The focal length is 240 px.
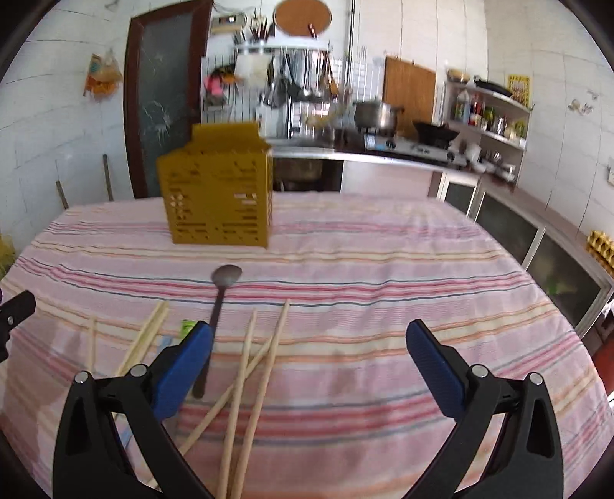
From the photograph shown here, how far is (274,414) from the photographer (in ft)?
0.455

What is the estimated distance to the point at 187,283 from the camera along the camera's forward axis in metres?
0.245

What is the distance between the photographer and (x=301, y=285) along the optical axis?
256 mm

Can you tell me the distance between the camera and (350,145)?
117.9 cm

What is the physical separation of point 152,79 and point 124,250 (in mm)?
1586

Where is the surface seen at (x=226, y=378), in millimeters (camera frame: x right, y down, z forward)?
(-64, 100, 160)

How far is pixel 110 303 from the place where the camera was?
200 millimetres

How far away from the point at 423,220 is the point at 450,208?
0.138m

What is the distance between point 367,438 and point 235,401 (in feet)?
0.326

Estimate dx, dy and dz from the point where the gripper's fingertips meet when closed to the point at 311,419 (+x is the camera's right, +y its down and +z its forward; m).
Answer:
(0.002, 0.082, 0.008)

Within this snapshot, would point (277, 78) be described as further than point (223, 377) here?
Yes

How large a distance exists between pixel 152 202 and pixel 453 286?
1.857 ft

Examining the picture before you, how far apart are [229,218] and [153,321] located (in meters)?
0.165

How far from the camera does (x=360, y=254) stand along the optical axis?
1.018 feet

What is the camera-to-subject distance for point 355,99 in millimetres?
1300

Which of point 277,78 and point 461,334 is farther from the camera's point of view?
point 277,78

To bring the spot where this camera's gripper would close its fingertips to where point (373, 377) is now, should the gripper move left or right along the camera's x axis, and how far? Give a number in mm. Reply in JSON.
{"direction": "right", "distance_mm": 52}

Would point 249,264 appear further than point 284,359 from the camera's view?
Yes

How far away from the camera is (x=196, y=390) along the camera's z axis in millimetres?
146

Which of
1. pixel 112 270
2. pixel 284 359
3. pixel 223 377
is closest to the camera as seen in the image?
pixel 223 377

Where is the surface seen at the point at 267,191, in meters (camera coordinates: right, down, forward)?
(-0.051, -0.076, 0.288)

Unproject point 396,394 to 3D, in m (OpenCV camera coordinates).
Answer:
(0.070, 0.112, 0.153)

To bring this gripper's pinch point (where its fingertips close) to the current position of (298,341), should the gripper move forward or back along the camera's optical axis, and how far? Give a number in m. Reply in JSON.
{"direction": "forward", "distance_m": 0.067}

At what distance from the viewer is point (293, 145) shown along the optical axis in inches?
43.90

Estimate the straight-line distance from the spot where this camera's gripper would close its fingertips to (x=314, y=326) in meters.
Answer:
0.089

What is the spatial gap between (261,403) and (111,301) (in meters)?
0.212

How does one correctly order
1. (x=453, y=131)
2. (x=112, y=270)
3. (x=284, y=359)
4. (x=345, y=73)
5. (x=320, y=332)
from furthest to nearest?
(x=345, y=73) > (x=453, y=131) > (x=112, y=270) > (x=320, y=332) > (x=284, y=359)
